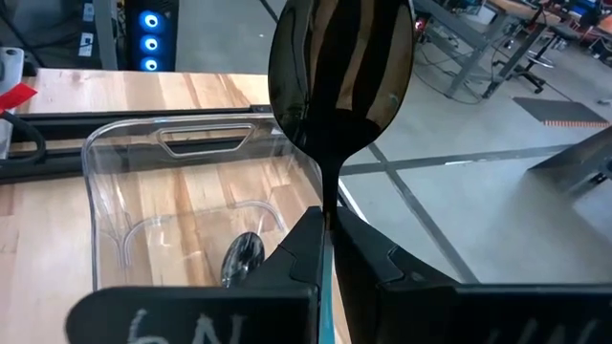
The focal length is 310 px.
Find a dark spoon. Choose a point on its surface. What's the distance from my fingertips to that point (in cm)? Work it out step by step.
Where the fingertips would meet: at (334, 222), depth ≈ 10.9 cm
Dark spoon: at (340, 81), depth ≈ 9.2 cm
Ahead = object depth - fingertip depth = 9.2 - 10.9 = -1.7 cm
Right of the fingertips ≈ 0.0 cm
Down from the fingertips ≈ -4.4 cm
Distance = sqrt(ahead^2 + right^2 + down^2) = sqrt((-1.7)^2 + 0.0^2 + (-4.4)^2) = 4.7 cm
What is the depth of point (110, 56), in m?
1.185
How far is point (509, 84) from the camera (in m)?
3.625
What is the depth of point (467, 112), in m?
2.747
